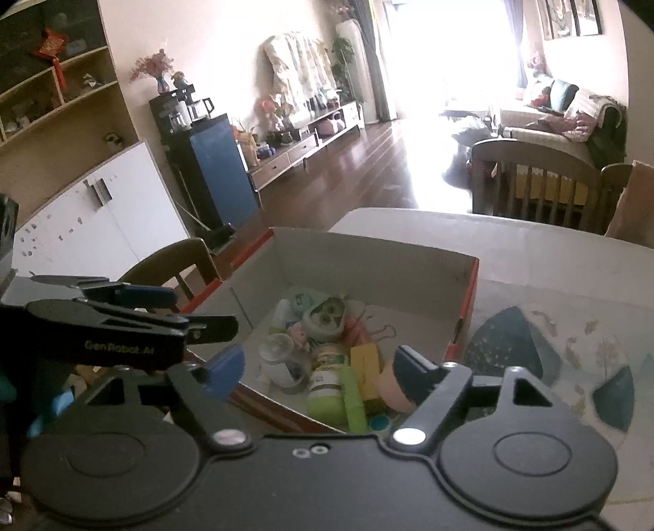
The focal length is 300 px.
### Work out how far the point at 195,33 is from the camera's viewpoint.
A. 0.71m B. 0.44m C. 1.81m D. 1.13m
C.

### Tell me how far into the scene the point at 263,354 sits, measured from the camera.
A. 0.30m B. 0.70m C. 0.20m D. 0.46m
A.

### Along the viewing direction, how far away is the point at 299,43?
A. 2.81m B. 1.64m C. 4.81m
A.

